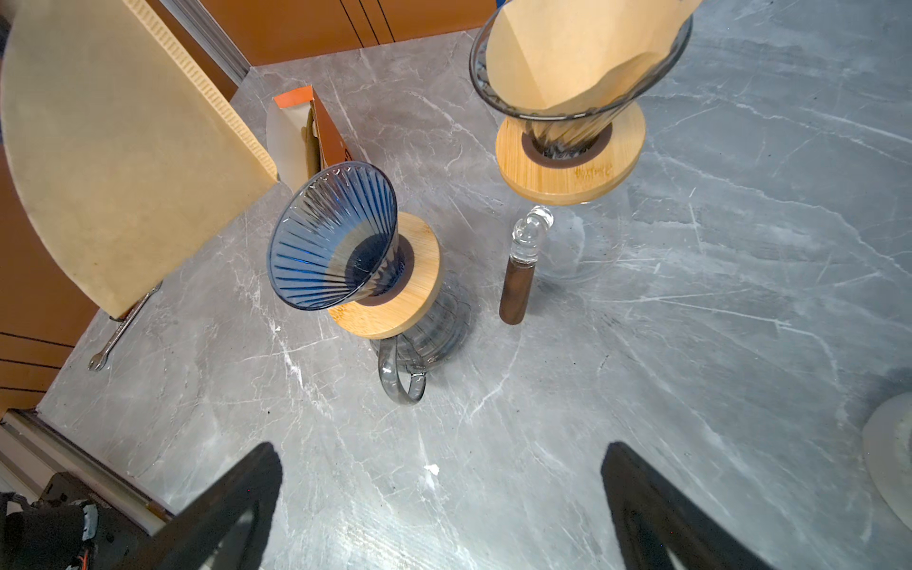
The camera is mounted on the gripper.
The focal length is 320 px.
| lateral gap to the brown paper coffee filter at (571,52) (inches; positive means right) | +3.3 |
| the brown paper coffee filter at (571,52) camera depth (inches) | 8.1 |
